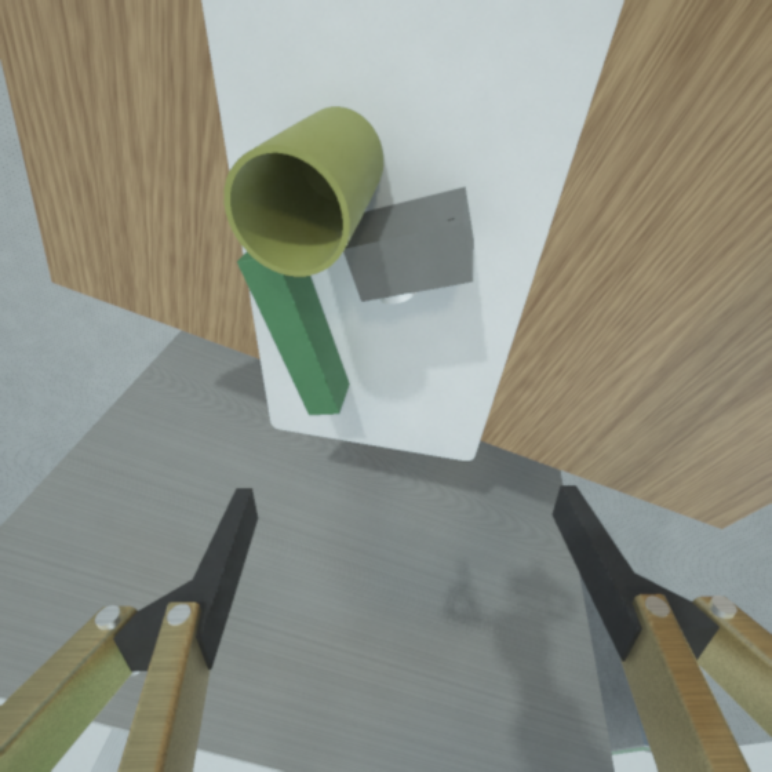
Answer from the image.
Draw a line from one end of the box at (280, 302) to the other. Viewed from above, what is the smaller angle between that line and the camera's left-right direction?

approximately 77 deg

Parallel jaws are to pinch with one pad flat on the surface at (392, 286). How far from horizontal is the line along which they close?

approximately 90 deg

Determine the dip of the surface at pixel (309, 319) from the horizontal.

approximately 89 deg

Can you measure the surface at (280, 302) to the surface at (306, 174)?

approximately 10.6 centimeters

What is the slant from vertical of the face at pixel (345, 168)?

approximately 0 deg

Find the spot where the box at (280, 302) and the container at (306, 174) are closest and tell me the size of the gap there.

approximately 4.1 centimeters

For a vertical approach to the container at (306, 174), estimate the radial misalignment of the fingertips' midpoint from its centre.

approximately 9.3 centimeters

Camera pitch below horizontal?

approximately 48 deg

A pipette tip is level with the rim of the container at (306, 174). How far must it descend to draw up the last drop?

approximately 12.2 centimeters

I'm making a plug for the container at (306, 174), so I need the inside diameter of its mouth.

approximately 6.6 centimeters

